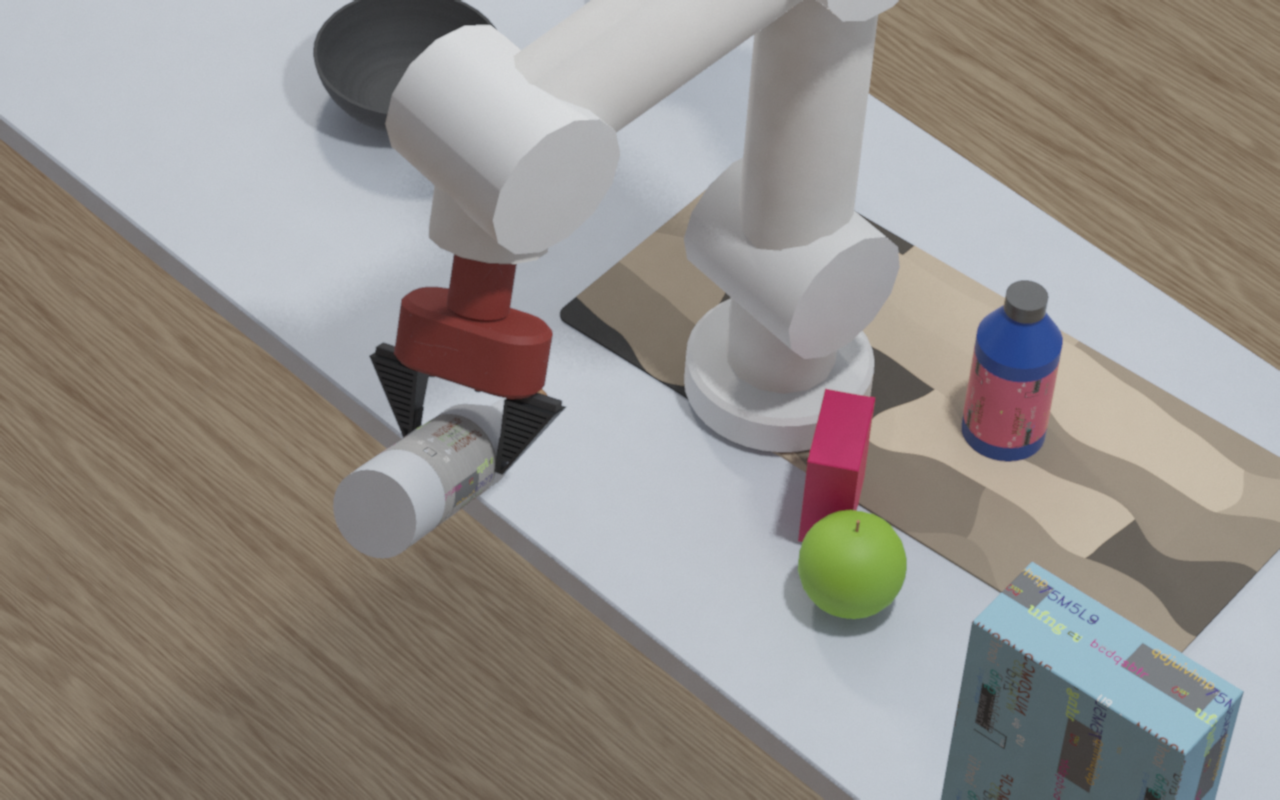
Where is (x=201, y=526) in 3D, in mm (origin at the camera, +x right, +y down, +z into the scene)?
(-434, 125, 3624)

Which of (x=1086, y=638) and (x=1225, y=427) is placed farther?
(x=1225, y=427)

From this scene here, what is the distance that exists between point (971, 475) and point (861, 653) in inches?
7.31

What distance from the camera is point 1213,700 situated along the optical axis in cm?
220.1

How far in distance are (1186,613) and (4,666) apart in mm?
1378

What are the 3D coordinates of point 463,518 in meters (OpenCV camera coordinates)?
(-0.176, 0.118, 3.647)

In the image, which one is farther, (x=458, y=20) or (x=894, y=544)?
(x=458, y=20)

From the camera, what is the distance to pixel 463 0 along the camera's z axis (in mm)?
2944

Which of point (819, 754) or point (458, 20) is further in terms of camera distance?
point (458, 20)

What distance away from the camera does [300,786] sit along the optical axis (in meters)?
3.410

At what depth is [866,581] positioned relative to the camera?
247.1 centimetres

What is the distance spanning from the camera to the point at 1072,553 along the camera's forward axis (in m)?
2.564

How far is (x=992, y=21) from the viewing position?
13.806ft

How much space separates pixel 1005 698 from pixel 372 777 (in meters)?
1.268

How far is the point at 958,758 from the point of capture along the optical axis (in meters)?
2.326

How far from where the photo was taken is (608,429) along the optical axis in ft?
8.624

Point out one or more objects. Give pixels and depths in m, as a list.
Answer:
- box (836,457): 2.502 m

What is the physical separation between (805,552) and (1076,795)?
30.8 centimetres
